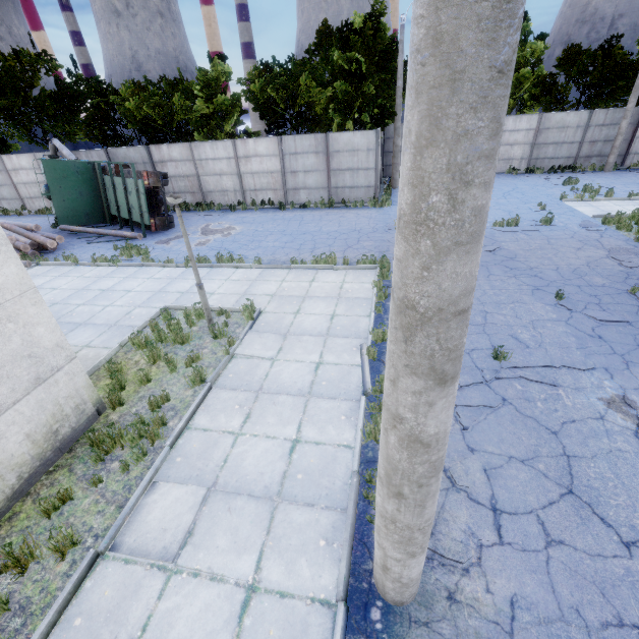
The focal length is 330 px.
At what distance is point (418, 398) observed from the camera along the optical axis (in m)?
1.94

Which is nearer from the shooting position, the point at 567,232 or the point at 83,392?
the point at 83,392

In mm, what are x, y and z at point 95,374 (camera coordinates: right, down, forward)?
(-4950, 1221, 7225)

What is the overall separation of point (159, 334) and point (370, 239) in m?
9.06

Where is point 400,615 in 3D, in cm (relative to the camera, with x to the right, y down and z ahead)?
(85, 311, 343)

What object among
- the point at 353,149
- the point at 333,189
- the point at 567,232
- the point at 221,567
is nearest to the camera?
the point at 221,567

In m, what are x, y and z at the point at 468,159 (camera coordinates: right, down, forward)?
(0.58, -0.63, 1.26)

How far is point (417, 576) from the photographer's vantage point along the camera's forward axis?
10.6 feet

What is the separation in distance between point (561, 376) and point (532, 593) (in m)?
3.99

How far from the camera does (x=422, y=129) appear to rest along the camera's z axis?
1276mm

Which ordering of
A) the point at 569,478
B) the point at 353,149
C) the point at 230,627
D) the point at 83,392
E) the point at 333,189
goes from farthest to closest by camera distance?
the point at 333,189 > the point at 353,149 > the point at 83,392 > the point at 569,478 > the point at 230,627

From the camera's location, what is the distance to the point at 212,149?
761 inches

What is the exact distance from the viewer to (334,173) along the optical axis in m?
18.8

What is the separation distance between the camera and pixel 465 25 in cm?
107

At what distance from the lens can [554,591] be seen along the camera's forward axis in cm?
350

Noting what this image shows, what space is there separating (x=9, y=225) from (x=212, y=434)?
1828cm

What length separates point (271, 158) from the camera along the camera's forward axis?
19017 millimetres

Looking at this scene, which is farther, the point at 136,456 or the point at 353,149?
the point at 353,149

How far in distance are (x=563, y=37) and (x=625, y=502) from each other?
343 feet

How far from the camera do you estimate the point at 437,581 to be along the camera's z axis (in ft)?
12.0

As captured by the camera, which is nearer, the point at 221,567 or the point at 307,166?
the point at 221,567

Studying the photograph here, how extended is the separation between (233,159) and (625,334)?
19721 millimetres

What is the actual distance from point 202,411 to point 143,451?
112 centimetres
